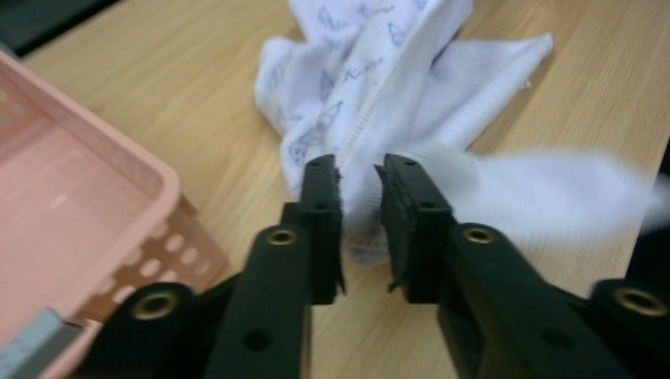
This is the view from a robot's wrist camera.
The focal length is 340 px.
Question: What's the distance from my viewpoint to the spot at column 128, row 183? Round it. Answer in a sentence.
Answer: The depth is 26 centimeters.

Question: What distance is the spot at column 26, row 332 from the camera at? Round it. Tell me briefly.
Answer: Maybe 12 centimeters.

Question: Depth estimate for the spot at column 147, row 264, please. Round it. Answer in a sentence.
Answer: I'd say 16 centimeters.

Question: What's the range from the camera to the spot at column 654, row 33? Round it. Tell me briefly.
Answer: Maybe 28 centimeters.

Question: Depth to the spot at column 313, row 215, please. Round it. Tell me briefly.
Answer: Roughly 8 centimeters.

